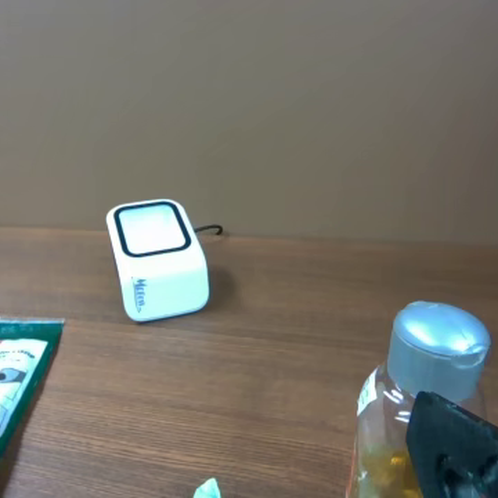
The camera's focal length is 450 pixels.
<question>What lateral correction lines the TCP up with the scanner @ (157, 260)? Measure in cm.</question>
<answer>left 3.7 centimetres</answer>
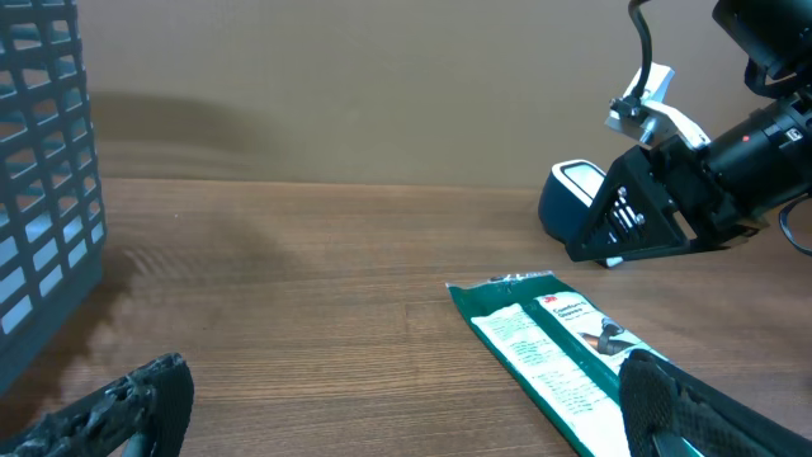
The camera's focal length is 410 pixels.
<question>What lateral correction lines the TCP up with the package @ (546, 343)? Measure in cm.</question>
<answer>right 11.7 centimetres</answer>
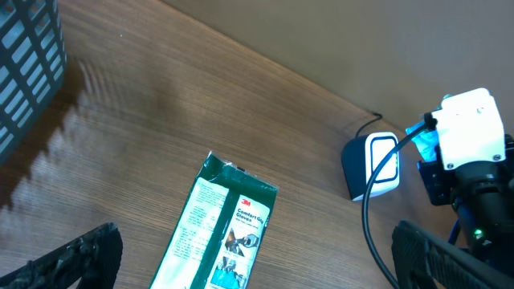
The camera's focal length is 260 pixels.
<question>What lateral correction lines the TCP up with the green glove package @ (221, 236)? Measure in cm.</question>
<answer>left 5.5 centimetres</answer>
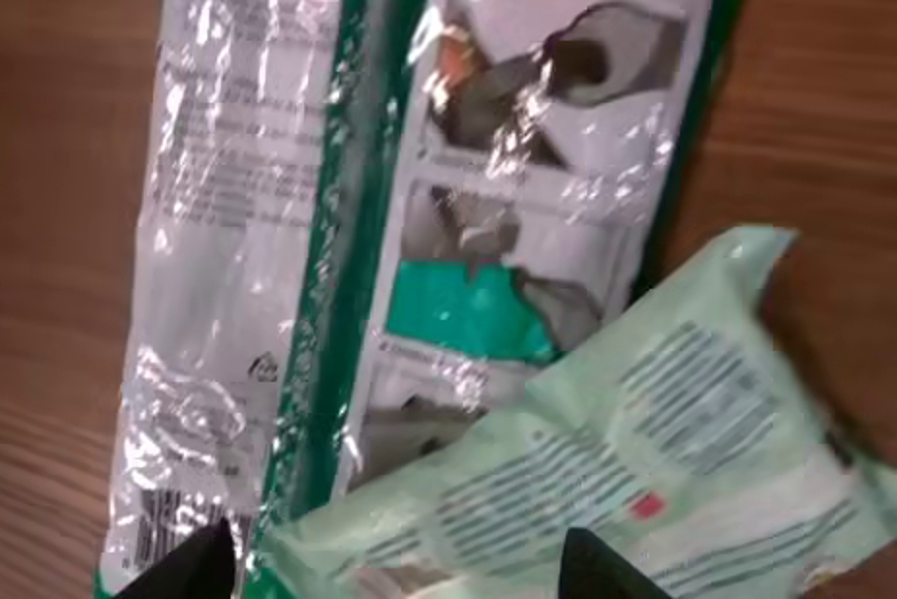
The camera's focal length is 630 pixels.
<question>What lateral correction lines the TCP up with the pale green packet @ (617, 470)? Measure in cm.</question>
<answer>right 4.4 centimetres</answer>
